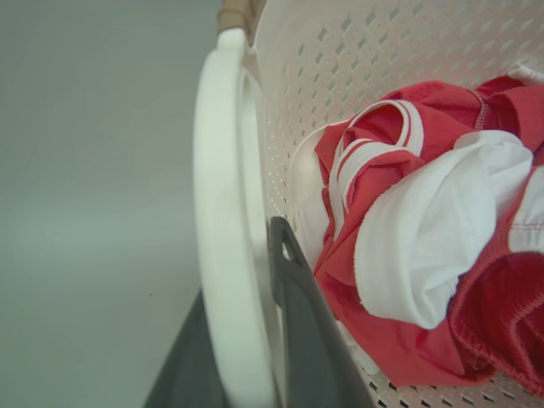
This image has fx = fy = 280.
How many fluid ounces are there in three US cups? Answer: Three US cups make 24 US fluid ounces.
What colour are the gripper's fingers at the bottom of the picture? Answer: The gripper's fingers are dark grey.
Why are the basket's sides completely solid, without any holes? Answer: They aren't solid; the basket's sides are covered in small holes.
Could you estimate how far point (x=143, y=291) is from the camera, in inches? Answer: 11.9
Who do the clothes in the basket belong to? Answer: Can't tell from the photo.
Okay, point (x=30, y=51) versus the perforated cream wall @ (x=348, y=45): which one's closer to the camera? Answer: perforated cream wall @ (x=348, y=45)
